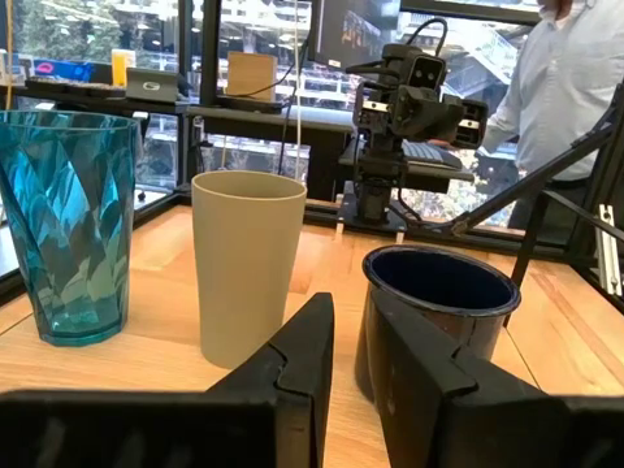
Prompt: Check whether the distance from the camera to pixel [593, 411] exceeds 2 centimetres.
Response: Yes

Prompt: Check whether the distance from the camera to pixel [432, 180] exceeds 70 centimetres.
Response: Yes

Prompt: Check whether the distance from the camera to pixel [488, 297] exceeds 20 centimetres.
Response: Yes

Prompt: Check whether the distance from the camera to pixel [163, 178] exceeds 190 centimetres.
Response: Yes

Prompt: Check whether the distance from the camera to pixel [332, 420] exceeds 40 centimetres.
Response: No

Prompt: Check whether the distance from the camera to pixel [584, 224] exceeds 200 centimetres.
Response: No

